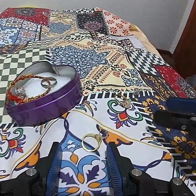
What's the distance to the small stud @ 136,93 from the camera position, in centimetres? ~21.1 cm
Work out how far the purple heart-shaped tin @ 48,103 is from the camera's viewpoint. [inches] ~5.7 in
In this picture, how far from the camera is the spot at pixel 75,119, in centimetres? ~15.2 cm
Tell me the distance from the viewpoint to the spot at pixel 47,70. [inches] ~8.0 in
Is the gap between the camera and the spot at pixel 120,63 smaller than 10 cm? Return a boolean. false
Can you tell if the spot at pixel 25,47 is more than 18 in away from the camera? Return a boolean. false
